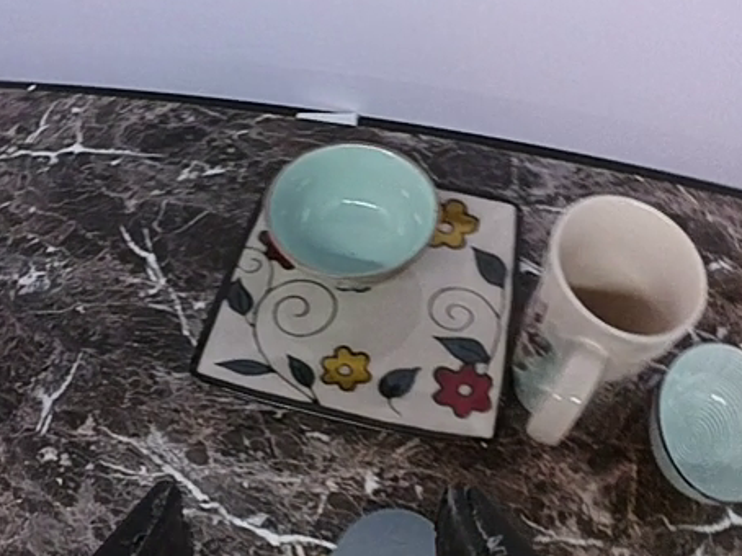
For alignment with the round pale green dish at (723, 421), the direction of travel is right.
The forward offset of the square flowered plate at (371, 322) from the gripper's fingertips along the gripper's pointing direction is 10.3 inches.
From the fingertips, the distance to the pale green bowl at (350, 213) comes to 12.9 inches.
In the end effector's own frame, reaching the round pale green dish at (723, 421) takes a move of 11.3 inches to the right, 6.7 inches down and 6.2 inches forward.
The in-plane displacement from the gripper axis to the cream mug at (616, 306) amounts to 7.5 inches to the right and 3.7 inches down.
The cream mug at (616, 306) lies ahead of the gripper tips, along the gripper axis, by 8.0 inches.
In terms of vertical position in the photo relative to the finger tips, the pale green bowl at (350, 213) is further up.
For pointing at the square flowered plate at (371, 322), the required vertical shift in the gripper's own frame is down.
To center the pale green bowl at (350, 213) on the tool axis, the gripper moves 1.0 inches to the right and 3.3 inches down.
